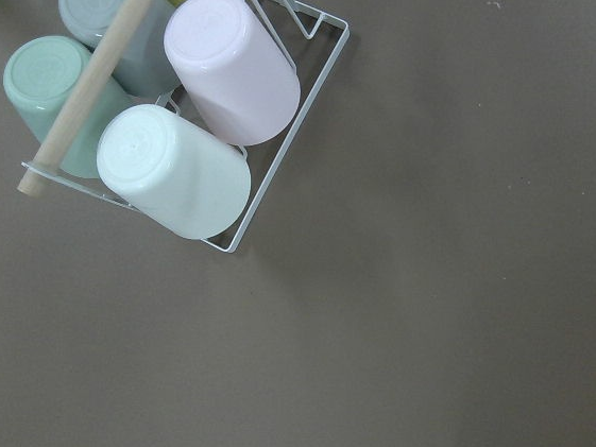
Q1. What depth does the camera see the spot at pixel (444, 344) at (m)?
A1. 0.386

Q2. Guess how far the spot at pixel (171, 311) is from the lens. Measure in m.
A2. 0.433

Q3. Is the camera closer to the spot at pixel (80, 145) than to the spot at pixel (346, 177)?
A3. Yes.

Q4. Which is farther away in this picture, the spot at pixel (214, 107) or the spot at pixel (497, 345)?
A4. spot at pixel (497, 345)

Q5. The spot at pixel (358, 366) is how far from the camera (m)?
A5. 0.396

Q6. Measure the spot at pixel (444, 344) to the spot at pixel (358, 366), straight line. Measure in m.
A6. 0.070

